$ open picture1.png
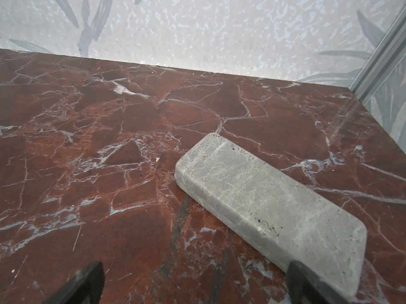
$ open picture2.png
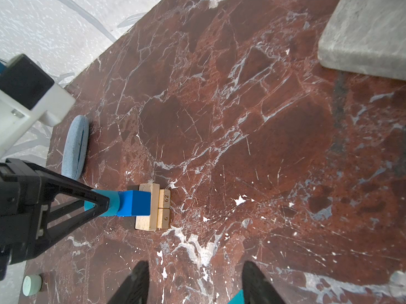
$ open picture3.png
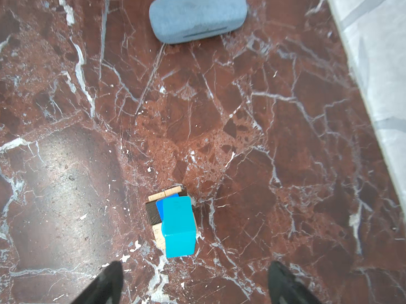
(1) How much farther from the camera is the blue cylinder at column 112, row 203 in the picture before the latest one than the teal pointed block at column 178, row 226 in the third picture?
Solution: 0.05 m
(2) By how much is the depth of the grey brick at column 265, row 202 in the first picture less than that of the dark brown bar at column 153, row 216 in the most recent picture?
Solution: 0.10 m
